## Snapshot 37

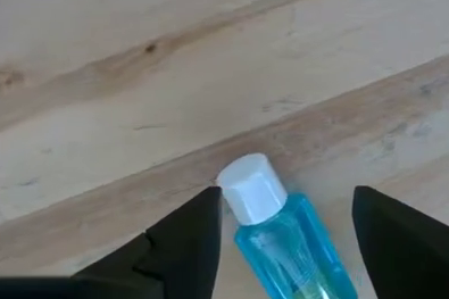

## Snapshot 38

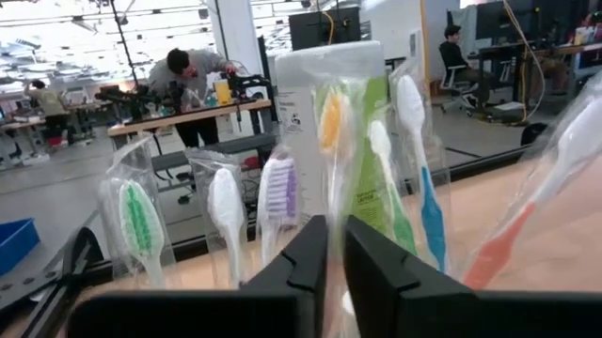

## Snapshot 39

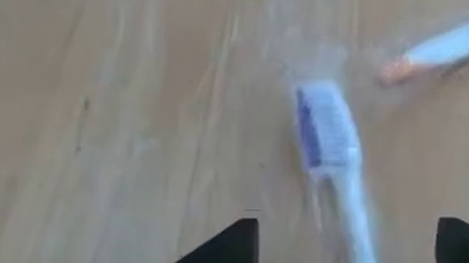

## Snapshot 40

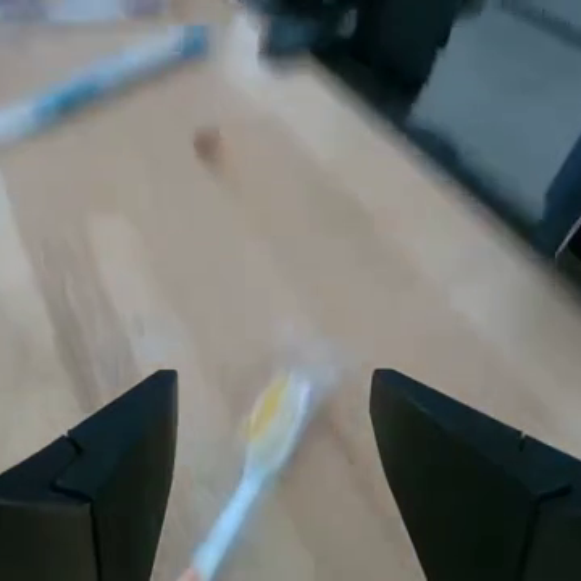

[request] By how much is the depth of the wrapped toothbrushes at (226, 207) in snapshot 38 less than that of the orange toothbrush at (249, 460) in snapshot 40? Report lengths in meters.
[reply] 0.028 meters
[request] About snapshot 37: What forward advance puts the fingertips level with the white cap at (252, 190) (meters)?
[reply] 0.027 meters
